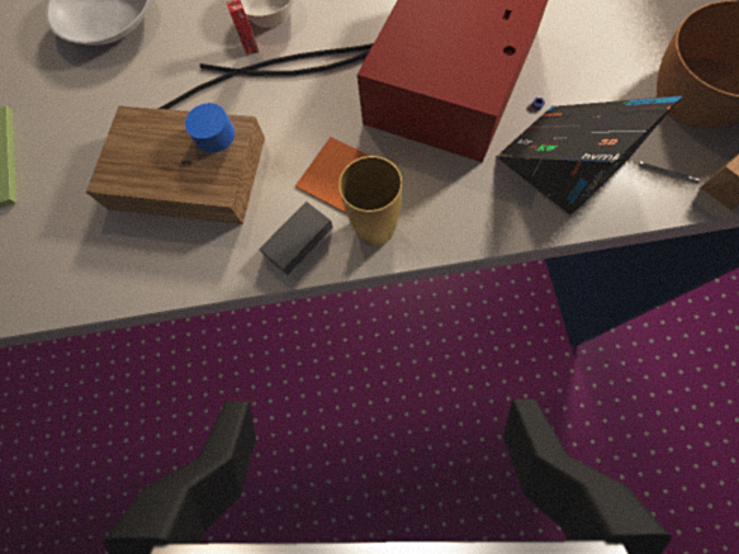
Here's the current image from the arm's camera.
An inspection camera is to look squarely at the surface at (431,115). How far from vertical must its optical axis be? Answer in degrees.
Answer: 90
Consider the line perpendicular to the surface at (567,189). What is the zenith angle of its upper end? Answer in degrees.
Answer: 90
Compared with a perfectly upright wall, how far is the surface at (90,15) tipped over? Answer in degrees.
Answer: 88
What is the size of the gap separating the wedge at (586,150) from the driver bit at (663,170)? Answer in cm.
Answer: 1
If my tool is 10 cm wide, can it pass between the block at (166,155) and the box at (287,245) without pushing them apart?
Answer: No
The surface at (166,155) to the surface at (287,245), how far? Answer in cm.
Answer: 18
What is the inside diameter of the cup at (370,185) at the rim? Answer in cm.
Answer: 6
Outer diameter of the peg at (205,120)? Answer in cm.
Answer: 5
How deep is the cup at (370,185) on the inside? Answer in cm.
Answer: 9
